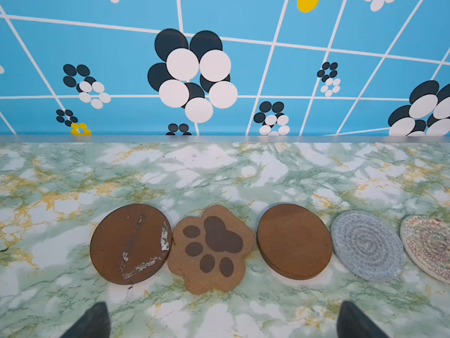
The paw @ (214, 241) measures 119 mm across.
